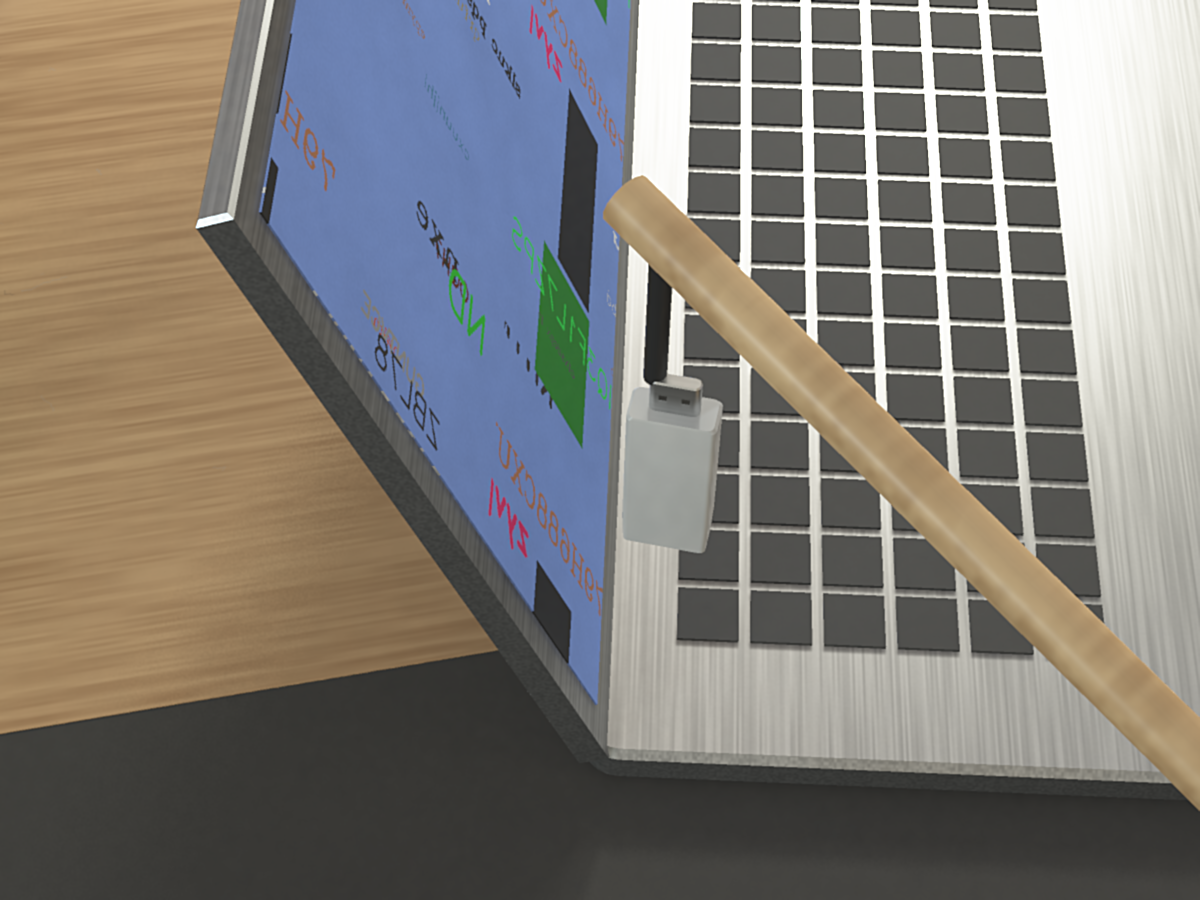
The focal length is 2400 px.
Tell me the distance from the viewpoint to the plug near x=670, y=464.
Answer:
Around 0.382 m.
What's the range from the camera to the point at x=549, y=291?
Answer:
The point at x=549, y=291 sits about 0.622 m away.
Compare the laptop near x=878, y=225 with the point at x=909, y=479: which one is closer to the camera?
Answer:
Looks like the point at x=909, y=479.
